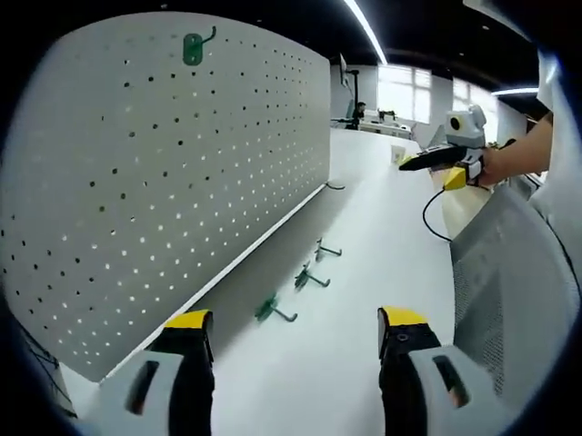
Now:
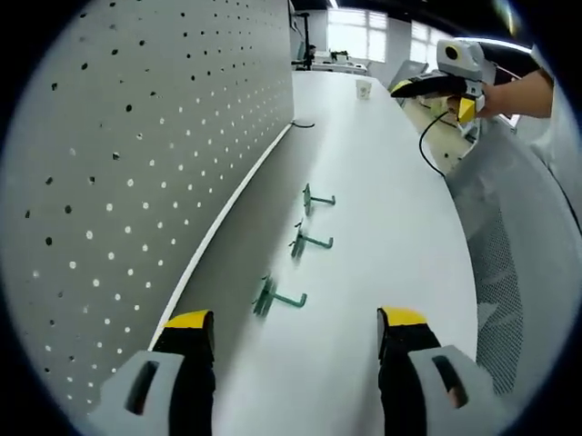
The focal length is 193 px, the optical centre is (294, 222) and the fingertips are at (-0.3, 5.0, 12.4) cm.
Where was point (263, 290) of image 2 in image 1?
[266, 301]
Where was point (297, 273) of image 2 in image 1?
[297, 299]
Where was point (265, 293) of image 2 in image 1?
[268, 305]
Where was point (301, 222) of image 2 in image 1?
[308, 263]
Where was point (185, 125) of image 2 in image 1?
[224, 182]
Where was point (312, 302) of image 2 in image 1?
[303, 321]
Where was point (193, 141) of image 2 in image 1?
[228, 195]
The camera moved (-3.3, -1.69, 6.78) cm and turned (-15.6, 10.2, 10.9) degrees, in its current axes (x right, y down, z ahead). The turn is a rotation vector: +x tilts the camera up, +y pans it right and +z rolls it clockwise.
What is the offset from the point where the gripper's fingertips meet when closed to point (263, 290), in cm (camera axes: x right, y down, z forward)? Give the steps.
Match in image 1: (266, 301)
Lens distortion: too large to triangulate
Depth by eye ~ 17.2 cm
Right of the camera ~ -2.9 cm
Down from the camera ~ 6.5 cm
Offset = (right, down, depth) - fingertips = (-2.9, 6.5, 17.2) - (-0.3, 5.0, 12.4) = (-2.6, 1.5, 4.8) cm
Between the fingers? no
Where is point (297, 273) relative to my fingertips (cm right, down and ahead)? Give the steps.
Match in image 1: (297, 299)
Lens distortion: too large to triangulate
Depth by eye ~ 19.5 cm
Right of the camera ~ 0.4 cm
Down from the camera ~ 5.4 cm
Offset = (right, down, depth) - fingertips = (0.4, 5.4, 19.5) - (-0.3, 5.0, 12.4) = (0.7, 0.4, 7.1) cm
Between the fingers? no
